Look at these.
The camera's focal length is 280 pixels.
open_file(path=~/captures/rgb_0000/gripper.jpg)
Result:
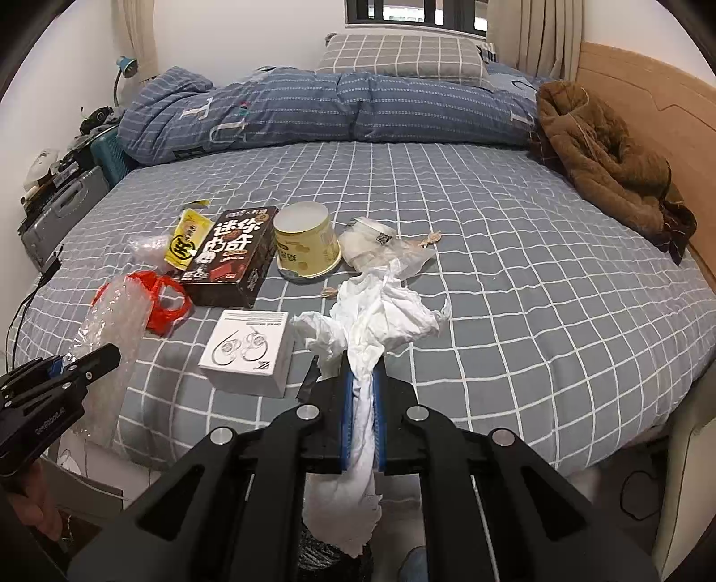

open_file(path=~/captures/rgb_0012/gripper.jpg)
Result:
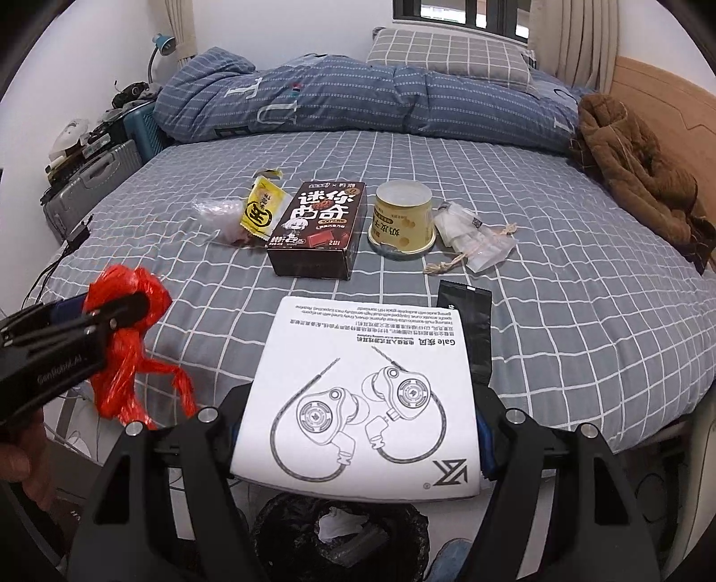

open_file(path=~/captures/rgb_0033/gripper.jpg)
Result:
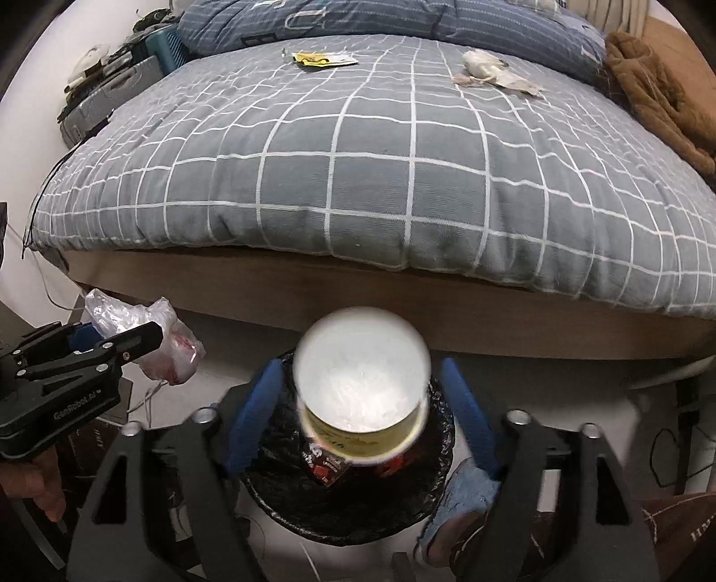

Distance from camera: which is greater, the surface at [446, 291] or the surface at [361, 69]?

surface at [361, 69]

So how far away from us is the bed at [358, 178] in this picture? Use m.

0.15

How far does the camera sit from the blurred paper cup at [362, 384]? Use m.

0.10

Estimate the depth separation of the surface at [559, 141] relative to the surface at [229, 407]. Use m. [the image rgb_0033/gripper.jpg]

0.09

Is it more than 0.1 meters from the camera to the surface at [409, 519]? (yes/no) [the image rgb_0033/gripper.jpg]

yes

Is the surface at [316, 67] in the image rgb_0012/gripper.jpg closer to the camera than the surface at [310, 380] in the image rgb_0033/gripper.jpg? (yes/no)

no

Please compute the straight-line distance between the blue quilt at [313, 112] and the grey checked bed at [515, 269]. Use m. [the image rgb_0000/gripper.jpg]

0.69

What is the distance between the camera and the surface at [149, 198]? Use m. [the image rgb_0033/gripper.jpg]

0.18

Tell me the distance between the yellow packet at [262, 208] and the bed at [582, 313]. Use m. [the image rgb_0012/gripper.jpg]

0.44

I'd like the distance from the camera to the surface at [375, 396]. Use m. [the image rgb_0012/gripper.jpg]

0.08

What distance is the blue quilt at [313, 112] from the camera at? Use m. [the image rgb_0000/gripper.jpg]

0.67

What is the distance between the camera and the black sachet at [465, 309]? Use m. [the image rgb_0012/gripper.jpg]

0.26

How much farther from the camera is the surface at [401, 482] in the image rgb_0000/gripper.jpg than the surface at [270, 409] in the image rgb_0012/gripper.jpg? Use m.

0.12

